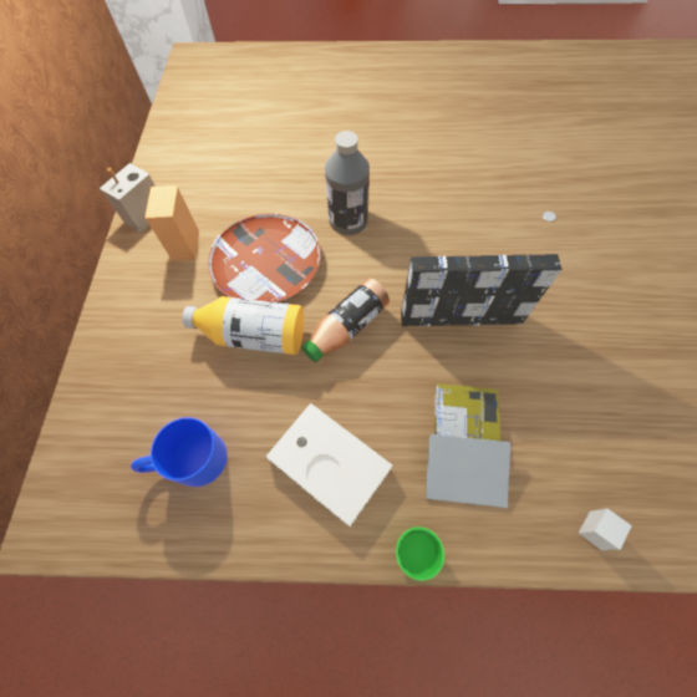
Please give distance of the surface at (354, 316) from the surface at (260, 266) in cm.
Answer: 19 cm
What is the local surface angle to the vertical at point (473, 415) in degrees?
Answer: 90 deg
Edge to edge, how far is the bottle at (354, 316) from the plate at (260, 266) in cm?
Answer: 6 cm
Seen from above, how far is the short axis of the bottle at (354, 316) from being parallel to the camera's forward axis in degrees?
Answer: 46 deg
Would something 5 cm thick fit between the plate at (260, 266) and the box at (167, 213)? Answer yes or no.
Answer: No
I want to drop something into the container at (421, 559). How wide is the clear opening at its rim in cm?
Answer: 5 cm
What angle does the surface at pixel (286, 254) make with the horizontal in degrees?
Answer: 0 deg
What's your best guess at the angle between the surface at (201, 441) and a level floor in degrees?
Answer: 0 deg
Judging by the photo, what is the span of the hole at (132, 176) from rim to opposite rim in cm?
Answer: 2 cm
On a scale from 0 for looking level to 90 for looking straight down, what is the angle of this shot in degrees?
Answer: 64 deg
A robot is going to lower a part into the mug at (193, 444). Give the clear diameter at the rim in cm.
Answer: 7 cm
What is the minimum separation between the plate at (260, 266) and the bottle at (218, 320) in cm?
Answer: 1 cm
